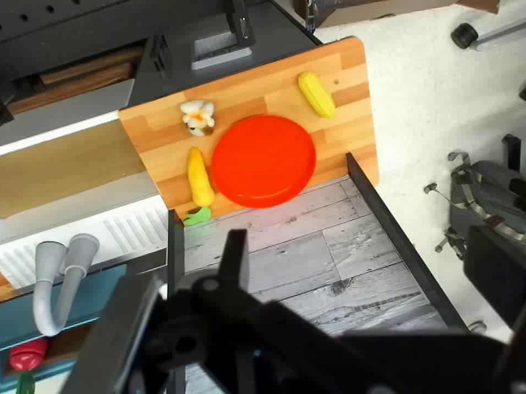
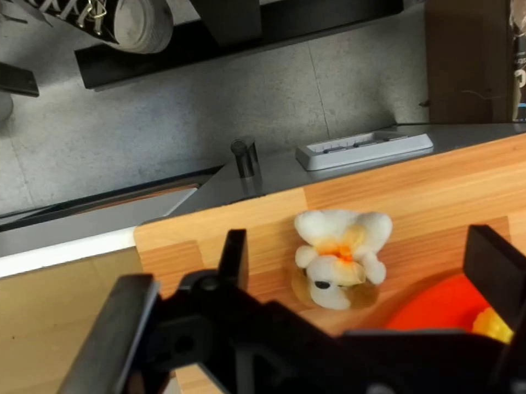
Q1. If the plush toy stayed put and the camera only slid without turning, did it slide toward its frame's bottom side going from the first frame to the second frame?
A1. No

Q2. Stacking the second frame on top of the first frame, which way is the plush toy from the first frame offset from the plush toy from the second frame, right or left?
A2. Left

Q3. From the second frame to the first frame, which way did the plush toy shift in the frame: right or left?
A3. Left

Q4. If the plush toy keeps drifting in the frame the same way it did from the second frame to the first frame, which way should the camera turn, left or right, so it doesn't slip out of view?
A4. Left

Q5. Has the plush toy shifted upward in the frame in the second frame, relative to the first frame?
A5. No

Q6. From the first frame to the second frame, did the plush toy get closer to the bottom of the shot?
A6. Yes

